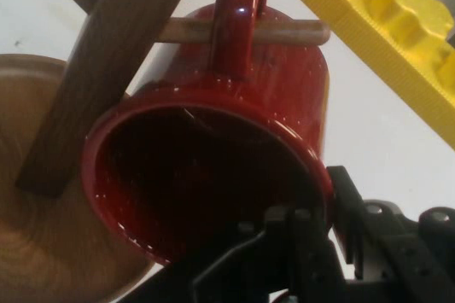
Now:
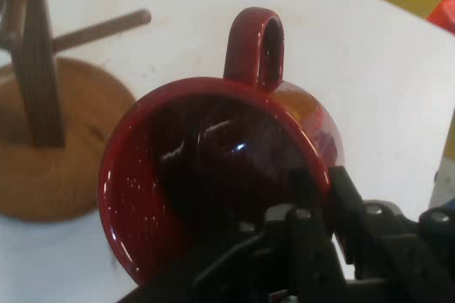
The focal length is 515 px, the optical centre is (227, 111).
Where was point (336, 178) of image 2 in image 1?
on the gripper
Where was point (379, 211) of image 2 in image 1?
on the gripper
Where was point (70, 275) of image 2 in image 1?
out of view
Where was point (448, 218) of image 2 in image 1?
on the gripper
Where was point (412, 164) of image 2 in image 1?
out of view
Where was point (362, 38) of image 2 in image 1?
[429, 179]
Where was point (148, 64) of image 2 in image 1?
hidden
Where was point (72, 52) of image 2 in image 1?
hidden
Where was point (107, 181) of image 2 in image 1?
moved
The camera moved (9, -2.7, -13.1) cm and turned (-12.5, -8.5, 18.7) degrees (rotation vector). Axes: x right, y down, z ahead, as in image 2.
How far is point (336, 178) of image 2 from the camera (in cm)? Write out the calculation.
In image 1: it moves with the camera, so can't triangulate
Estimated depth ≈ 16.7 cm
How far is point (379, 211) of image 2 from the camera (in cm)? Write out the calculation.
In image 1: it moves with the camera, so can't triangulate
Estimated depth ≈ 14.1 cm
